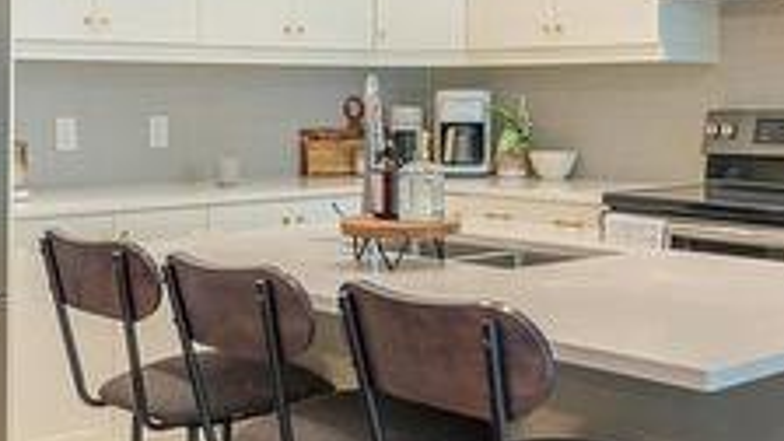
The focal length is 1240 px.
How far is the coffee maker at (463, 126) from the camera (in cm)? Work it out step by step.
Endpoints: (463, 88), (463, 174)
True size ≈ 36.9 cm
Apparent size = 174 - 88 = 86 px
Depth = focal length × true size / apparent size = 1240 × 36.9 / 86 = 532.0 cm
